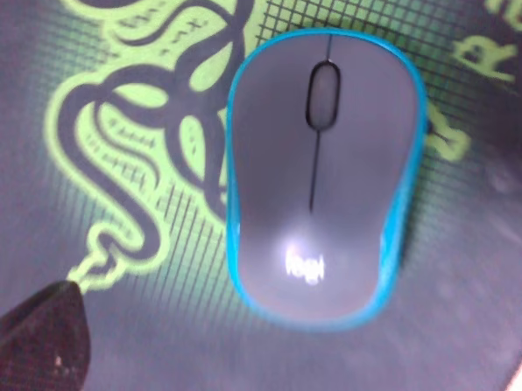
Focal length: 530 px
How far apart sideways are the gripper tips and the mouse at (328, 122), and in what direction (centimetres)?
Answer:
0.9 cm to the right
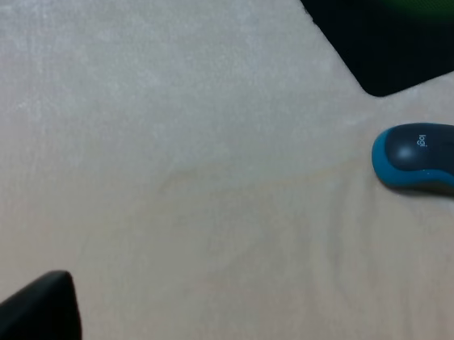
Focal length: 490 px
How far apart sideways are the gripper tips and the mouse, and in what direction (centimetres)?
Answer:
13.5 cm to the right
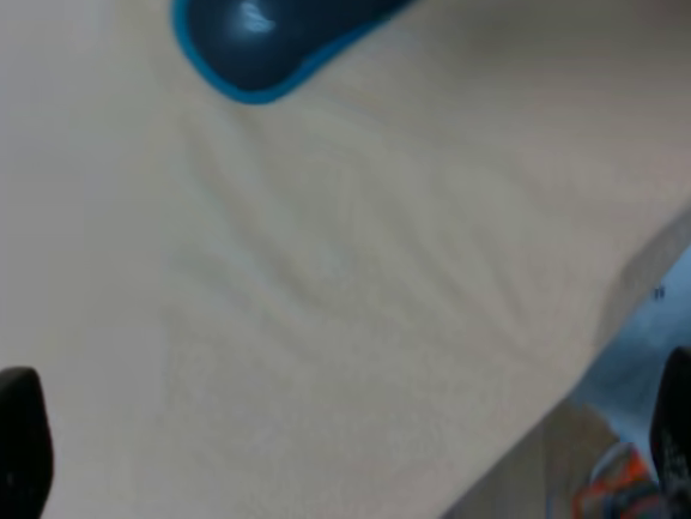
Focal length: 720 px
How far apart sideways are the gripper tips and the mouse, and in what direction (centimetres)?
Answer:
2.1 cm to the left
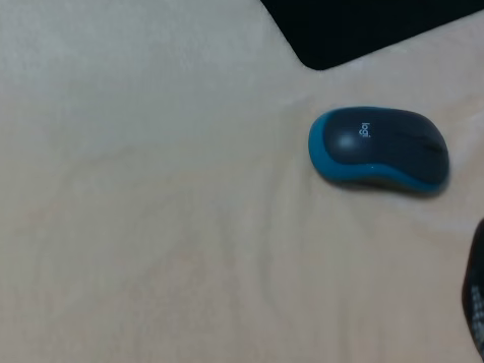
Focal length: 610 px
How far apart sideways are the gripper tips and the mouse, and in what direction (centimetres)?
Answer:
12.5 cm to the right
